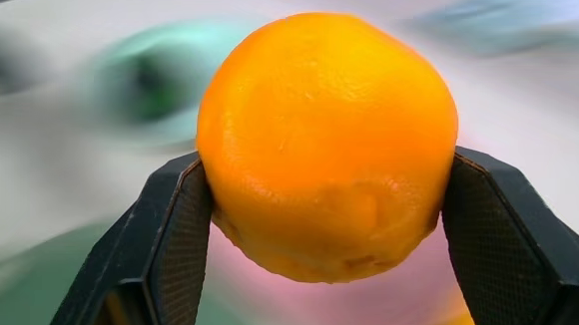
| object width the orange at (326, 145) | 0.055 metres |
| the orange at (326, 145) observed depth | 0.076 metres |
